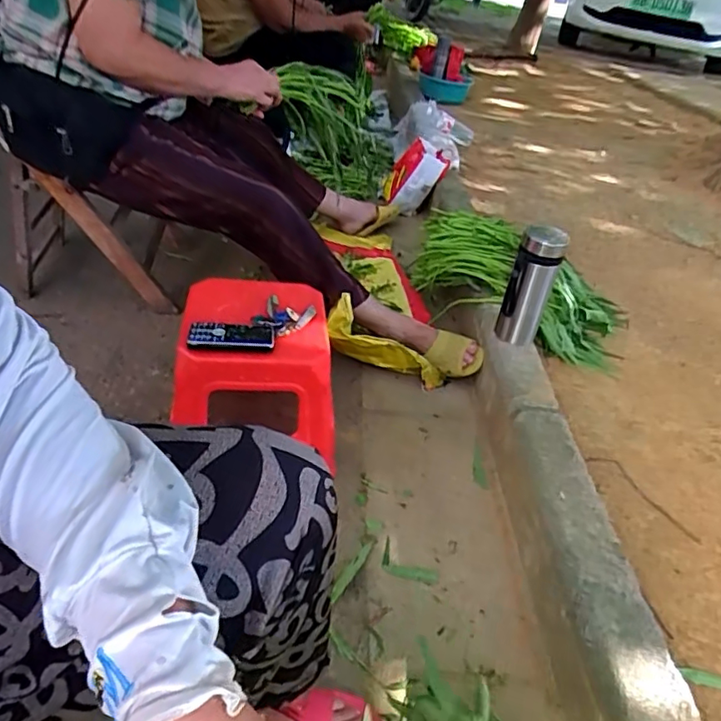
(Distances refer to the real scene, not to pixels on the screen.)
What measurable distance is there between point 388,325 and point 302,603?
2.558 feet

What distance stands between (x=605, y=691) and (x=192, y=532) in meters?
0.550

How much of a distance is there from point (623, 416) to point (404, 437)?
1.402ft

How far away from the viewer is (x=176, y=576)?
28.9 centimetres

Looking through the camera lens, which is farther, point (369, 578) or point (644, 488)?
point (644, 488)

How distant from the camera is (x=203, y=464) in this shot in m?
0.364

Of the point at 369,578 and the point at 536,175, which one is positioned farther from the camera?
the point at 536,175

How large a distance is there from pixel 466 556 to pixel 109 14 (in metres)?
1.036

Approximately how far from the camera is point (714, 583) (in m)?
0.791

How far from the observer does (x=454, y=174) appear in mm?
1814

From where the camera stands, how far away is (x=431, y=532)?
891mm

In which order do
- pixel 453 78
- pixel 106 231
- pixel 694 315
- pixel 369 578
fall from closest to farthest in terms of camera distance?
1. pixel 369 578
2. pixel 106 231
3. pixel 694 315
4. pixel 453 78

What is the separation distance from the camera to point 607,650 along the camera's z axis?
2.088 ft

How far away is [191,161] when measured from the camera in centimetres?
98.9

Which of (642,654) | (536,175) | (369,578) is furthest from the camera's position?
(536,175)

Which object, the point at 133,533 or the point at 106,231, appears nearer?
the point at 133,533

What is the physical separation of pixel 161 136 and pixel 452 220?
599 mm

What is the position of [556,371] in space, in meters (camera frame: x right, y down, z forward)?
(0.405, 0.023, 1.132)

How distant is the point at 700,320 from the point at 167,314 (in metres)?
1.312

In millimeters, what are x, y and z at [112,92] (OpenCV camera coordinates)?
(-418, -452, 925)

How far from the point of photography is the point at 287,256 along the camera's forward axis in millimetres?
1026

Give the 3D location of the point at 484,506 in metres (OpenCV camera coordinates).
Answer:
(0.213, 0.252, 0.945)

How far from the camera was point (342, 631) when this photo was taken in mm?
755
